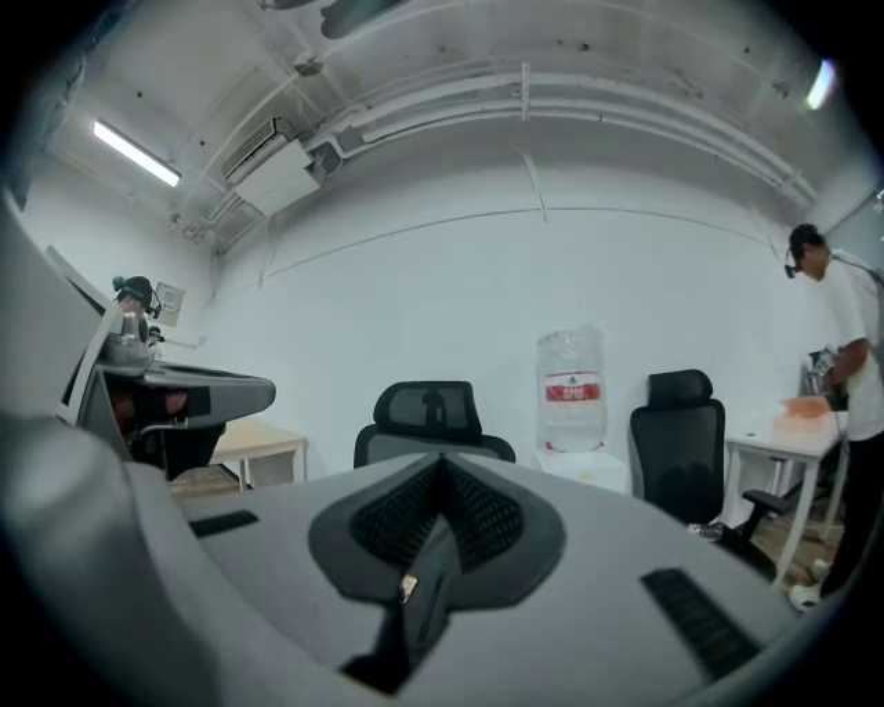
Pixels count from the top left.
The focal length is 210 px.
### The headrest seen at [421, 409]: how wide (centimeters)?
16.7 centimeters

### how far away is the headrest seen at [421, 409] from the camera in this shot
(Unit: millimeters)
614 millimeters

